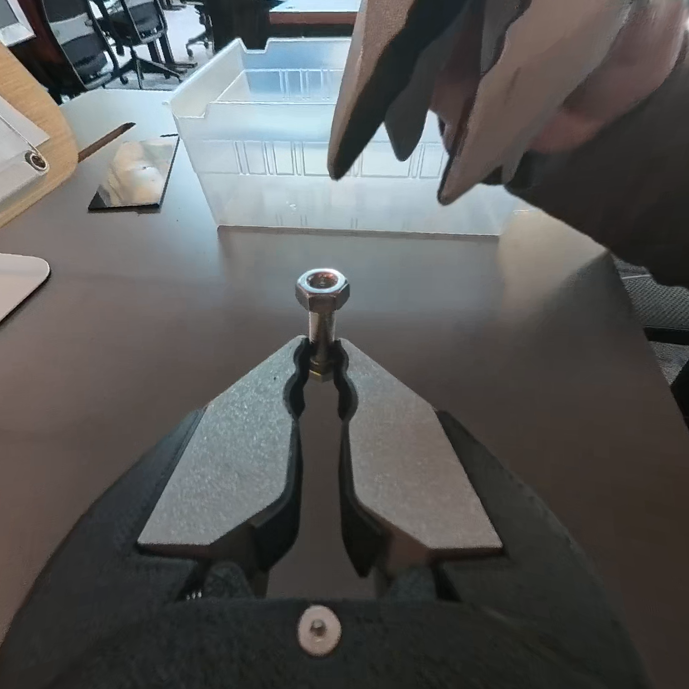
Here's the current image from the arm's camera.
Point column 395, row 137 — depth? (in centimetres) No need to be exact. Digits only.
16
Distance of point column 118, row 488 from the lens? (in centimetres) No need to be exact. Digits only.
7
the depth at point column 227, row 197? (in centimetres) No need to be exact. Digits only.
33
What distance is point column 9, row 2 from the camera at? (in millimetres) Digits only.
660
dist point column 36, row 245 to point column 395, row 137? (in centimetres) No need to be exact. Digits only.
35
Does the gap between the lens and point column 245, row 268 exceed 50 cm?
no
